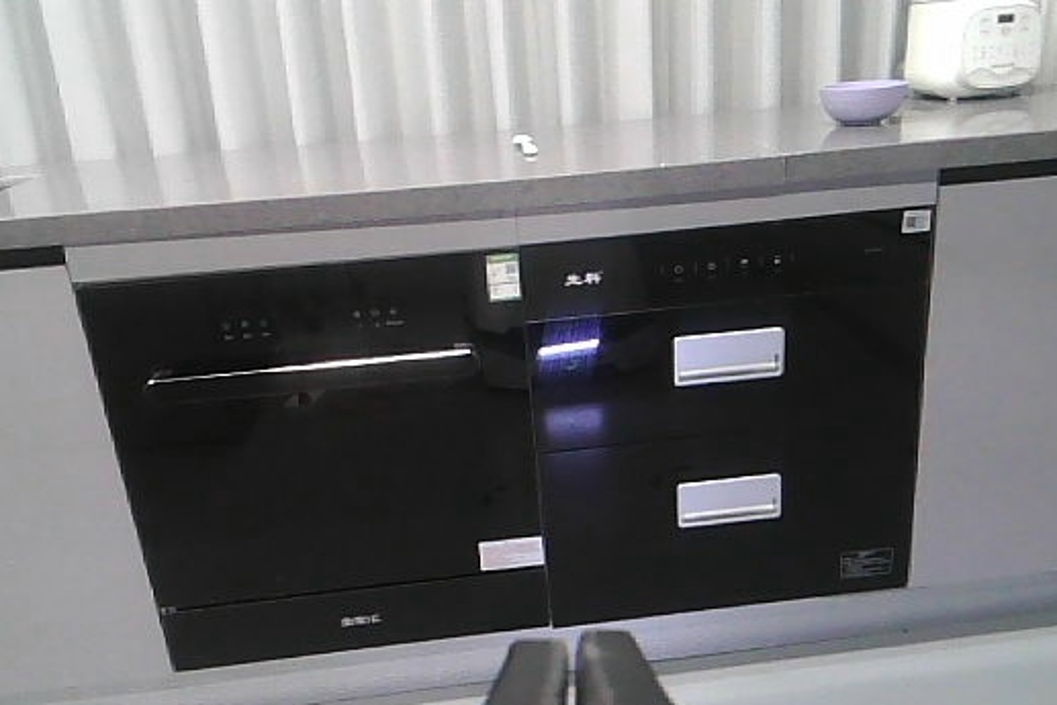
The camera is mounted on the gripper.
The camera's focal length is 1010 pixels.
[request] How wide does the black built-in oven located at (322, 424) measure? Measure in metres. No need to be exact. Reply in plain English.
[reply] I'd put it at 0.6 metres.
[request] please estimate depth for the bowl
Measure in metres. No need to be exact. Reply in plain English.
[reply] Close to 1.5 metres.
[request] please estimate depth for the white appliance
Measure in metres. No need to be exact. Reply in plain English.
[reply] Roughly 1.7 metres.
